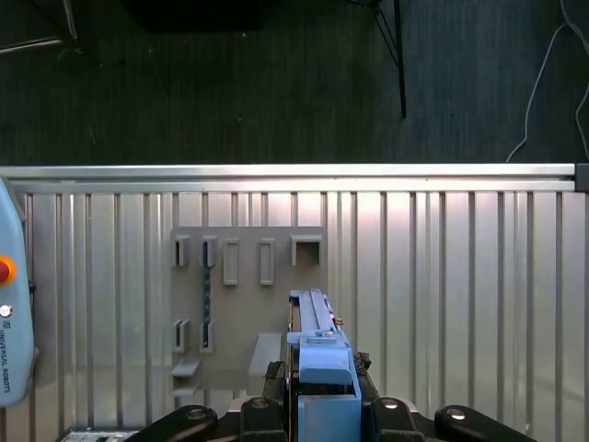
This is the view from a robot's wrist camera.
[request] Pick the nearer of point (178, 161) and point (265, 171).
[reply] point (265, 171)
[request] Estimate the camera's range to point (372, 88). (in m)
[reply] 1.30
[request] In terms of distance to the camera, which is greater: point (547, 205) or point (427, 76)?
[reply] point (427, 76)
